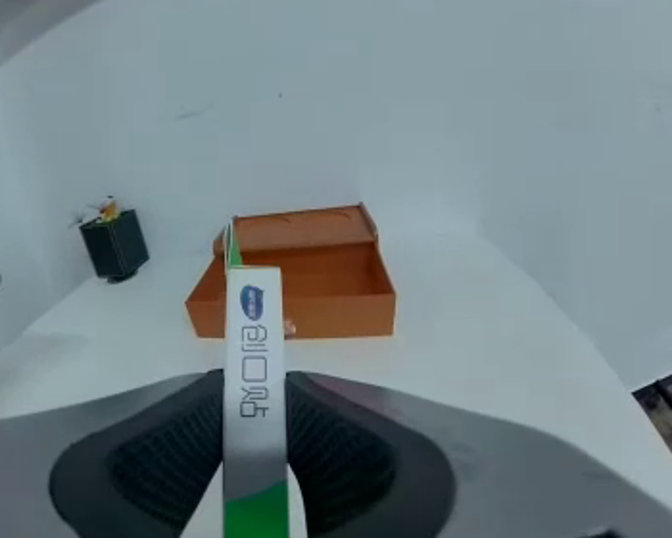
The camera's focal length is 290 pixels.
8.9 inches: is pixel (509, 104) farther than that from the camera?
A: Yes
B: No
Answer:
A
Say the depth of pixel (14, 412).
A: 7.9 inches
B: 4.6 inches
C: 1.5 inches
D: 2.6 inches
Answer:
A
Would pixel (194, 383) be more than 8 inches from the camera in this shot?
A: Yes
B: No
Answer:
B
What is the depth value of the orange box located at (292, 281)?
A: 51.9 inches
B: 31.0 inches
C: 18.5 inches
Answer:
C
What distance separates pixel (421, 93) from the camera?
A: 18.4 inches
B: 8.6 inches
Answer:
A
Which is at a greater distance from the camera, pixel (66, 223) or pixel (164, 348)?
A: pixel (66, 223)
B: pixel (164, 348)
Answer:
A
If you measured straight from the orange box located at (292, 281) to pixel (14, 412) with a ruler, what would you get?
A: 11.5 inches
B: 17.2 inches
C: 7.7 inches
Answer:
B
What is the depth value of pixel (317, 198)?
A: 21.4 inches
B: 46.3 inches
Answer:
A
